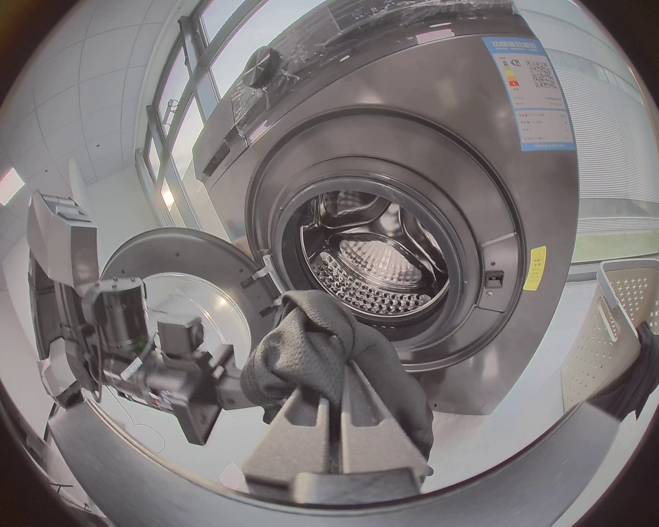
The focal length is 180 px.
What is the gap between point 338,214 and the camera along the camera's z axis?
0.574 meters

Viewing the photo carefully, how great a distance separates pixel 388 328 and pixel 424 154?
1.090 feet

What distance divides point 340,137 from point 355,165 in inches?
1.44

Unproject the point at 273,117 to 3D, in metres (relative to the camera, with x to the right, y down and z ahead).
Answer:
(-0.073, -0.187, 0.182)

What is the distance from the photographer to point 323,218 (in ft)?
2.006

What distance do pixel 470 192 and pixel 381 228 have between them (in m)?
0.373

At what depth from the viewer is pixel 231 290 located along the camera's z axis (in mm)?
332

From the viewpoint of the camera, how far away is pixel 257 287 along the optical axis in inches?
13.90

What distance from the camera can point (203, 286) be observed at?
30.5 cm

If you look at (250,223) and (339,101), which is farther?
(250,223)

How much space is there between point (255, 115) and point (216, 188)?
7.87 inches

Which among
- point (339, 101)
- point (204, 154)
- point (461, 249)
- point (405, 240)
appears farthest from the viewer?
point (405, 240)

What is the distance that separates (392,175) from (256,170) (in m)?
0.203

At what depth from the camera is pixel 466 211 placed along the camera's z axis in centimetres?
15.2

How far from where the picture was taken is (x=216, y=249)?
306 mm

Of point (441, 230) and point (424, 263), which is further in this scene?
point (424, 263)

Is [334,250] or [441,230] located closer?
[441,230]

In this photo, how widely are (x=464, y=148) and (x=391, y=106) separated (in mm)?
77

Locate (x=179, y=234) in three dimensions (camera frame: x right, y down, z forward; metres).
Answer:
(-0.285, -0.054, 0.272)

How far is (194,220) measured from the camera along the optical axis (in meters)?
1.991

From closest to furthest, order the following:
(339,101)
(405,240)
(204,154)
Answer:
(339,101) → (204,154) → (405,240)

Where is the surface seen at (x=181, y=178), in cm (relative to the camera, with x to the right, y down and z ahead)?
(-197.0, -113.0, 179.2)

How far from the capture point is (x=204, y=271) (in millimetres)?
301
